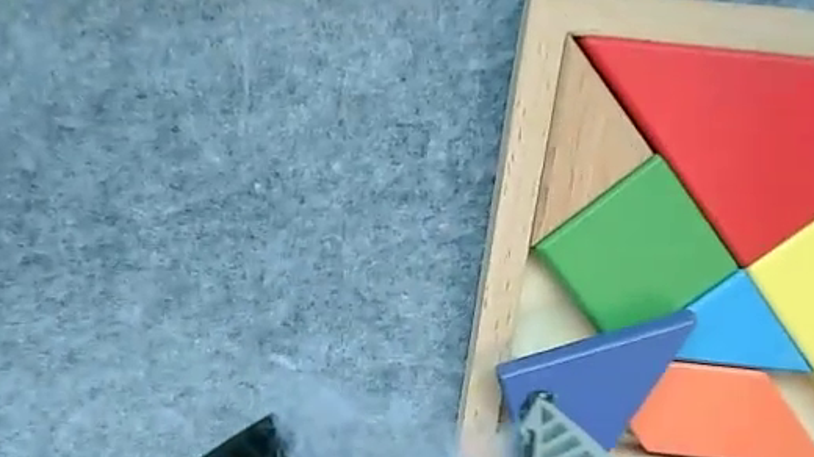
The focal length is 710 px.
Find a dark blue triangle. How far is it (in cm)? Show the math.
Pixel: (608, 377)
Edge pixels: (592, 337), (622, 434)
Apparent span = √((622 − 592)² + (434 − 337)²) = 102 px
Real span ≈ 2.6 cm
Depth = focal length × real span / apparent span = 710 × 2.6 / 102 = 18.1 cm
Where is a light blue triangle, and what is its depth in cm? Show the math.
Pixel: (745, 334)
Edge pixels: (743, 366), (751, 282)
Apparent span = √((751 − 743)² + (366 − 282)²) = 84 px
Real span ≈ 2.1 cm
Depth = focal length × real span / apparent span = 710 × 2.1 / 84 = 17.8 cm
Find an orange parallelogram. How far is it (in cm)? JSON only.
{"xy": [722, 418], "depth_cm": 17.9}
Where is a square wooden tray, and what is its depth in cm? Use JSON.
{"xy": [514, 183], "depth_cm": 16.7}
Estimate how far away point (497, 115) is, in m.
0.17
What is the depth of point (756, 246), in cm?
16.8
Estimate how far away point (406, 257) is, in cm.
18.2
